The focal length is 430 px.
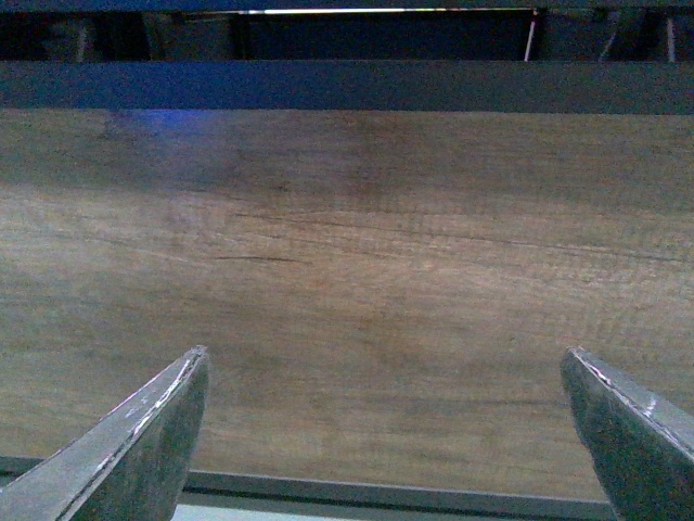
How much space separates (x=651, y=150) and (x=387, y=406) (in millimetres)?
293

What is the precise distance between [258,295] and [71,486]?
304 mm

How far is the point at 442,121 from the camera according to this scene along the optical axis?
280 mm

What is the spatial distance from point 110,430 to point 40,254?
37.2 cm

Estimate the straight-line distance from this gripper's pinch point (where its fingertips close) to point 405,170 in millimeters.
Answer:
220

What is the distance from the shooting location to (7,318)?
40.6cm

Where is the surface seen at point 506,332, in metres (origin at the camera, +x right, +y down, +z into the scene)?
(0.131, 0.055, 0.354)

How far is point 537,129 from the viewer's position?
0.277 metres

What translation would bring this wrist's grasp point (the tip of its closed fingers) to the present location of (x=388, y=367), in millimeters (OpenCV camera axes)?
(29, 68, 286)

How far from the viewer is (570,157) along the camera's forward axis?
11.14 inches

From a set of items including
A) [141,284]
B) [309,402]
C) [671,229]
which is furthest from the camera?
[309,402]

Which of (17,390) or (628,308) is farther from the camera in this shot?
(17,390)

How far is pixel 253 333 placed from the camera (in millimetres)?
383

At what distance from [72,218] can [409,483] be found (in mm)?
412

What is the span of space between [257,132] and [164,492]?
258 mm

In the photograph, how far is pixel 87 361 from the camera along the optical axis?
1.380ft

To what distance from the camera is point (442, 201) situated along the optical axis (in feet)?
1.007

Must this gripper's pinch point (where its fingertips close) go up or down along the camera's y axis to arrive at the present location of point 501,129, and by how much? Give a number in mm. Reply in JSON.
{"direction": "up", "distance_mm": 111}

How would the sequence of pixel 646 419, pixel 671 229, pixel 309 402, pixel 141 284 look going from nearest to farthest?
1. pixel 646 419
2. pixel 671 229
3. pixel 141 284
4. pixel 309 402

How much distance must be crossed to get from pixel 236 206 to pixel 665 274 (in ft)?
1.053

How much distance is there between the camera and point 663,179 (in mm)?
282

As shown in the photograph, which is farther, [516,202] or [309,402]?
[309,402]

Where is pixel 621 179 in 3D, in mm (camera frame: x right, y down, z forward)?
(183, -57, 285)

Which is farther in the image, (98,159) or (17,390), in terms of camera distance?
(17,390)

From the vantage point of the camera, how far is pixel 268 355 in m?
0.393

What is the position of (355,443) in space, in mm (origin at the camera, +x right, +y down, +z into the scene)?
(8, 182, 442)

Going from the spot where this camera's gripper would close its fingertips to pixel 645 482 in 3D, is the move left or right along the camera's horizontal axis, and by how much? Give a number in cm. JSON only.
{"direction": "right", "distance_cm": 4.6}
